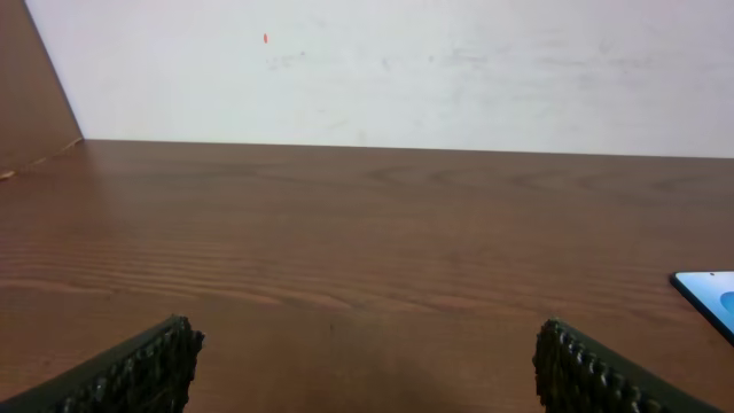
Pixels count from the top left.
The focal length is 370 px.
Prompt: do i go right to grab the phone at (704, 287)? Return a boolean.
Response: True

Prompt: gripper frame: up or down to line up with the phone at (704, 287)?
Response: down

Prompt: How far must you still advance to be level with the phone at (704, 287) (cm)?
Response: 19.4

